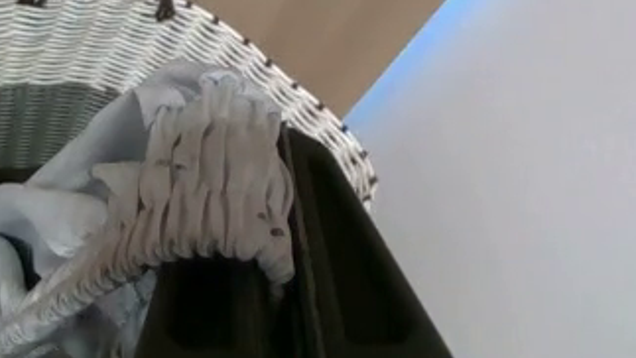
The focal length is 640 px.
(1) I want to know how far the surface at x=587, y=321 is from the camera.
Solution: About 710 mm from the camera.
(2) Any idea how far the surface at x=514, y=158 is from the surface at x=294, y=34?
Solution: That's roughly 416 mm.
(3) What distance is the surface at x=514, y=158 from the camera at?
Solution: That's 800 mm.
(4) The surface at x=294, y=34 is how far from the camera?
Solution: Close to 1042 mm.
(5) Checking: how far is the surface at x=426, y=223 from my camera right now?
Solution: 894 mm from the camera.
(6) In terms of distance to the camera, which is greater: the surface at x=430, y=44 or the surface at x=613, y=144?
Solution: The surface at x=430, y=44 is the farther one.
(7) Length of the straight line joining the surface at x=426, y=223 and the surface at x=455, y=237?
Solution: ~53 mm
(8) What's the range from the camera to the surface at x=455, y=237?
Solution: That's 853 mm.
